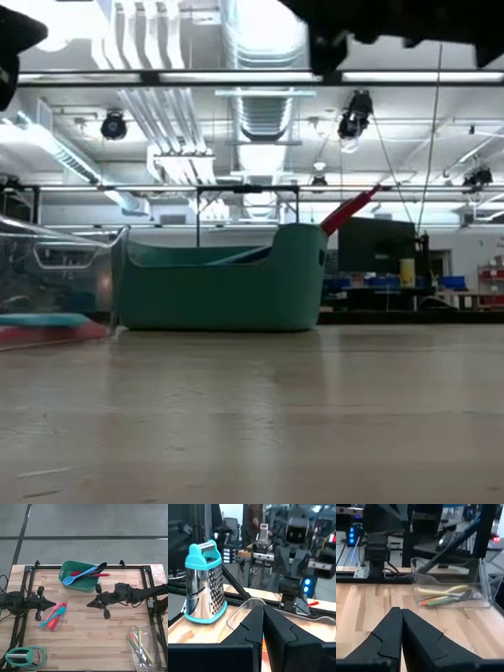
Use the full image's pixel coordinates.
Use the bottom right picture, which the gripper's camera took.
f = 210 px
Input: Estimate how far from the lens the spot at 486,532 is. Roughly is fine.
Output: Somewhere near 28 in.
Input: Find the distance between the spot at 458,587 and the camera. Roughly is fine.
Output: I'd estimate 28 in.
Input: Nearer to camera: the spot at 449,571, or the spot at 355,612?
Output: The spot at 355,612, I think.
